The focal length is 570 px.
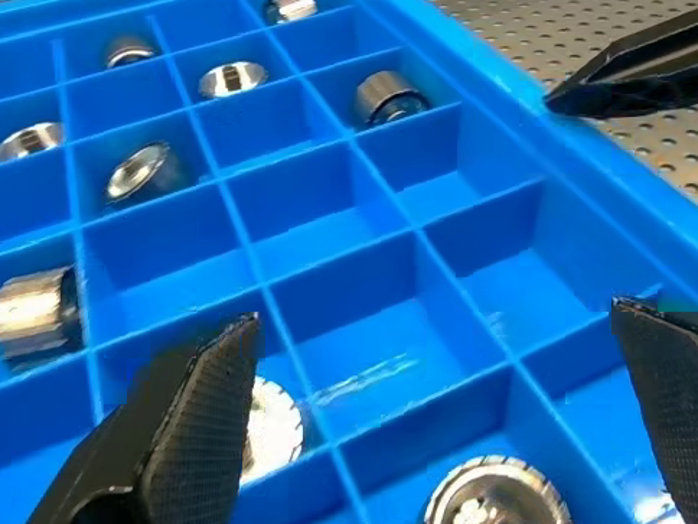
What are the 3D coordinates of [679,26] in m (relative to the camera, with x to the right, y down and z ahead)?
(0.095, -0.067, 0.155)

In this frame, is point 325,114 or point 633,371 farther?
point 325,114

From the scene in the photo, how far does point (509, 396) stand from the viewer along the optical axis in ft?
0.52

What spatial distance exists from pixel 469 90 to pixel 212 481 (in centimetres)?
18.0

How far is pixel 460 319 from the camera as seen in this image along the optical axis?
0.17 metres

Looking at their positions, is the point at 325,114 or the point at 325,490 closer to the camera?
the point at 325,490

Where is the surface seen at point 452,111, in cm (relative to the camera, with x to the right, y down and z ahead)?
(4.2, -6.0, 22.6)

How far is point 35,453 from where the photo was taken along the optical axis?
18.1cm

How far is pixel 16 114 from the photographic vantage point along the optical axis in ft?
0.87

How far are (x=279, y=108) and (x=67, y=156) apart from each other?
0.09 m

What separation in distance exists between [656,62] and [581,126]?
2.8 centimetres

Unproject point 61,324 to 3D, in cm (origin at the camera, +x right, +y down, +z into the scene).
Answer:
(-8.8, 1.9, 18.0)

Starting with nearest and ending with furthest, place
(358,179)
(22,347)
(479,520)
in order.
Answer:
(479,520)
(22,347)
(358,179)

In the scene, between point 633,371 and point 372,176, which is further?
point 372,176

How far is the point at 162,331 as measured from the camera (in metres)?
0.17

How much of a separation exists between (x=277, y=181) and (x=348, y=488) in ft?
0.40

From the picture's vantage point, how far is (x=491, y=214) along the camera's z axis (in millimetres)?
191

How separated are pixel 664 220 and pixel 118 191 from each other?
0.20 m

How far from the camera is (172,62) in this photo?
0.28 metres

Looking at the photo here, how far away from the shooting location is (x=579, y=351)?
15.7 centimetres

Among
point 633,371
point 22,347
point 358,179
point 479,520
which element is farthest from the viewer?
point 358,179

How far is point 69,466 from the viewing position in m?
0.07
